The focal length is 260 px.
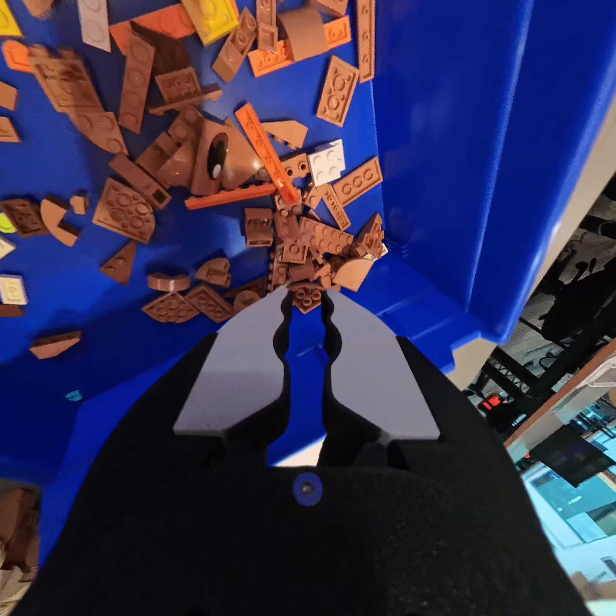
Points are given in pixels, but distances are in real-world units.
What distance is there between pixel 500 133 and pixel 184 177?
13.2 centimetres

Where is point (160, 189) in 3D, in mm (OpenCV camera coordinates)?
(-70, -56, 123)

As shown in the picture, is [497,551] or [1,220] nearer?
[497,551]

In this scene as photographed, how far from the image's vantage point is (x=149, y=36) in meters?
0.098

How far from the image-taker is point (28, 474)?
15.0cm

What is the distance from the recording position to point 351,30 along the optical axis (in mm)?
121

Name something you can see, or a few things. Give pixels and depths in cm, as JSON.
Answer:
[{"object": "small brown wedge plate", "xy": [305, 299], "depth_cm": 18.1}, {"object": "blue bin", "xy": [450, 166], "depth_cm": 12.0}]

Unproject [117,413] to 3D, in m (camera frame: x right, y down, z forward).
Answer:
(-0.132, 0.073, 0.179)

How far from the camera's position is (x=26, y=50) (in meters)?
0.091

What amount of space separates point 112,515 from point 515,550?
74 millimetres

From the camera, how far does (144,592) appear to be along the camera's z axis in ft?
0.125

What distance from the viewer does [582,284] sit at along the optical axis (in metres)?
1.433

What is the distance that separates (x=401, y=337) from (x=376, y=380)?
2.5 cm

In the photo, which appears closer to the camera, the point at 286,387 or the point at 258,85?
the point at 286,387

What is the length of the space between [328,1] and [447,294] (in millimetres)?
156

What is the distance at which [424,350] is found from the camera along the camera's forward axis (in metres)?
0.153

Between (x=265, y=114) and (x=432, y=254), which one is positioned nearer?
(x=265, y=114)

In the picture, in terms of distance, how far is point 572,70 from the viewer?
0.238ft
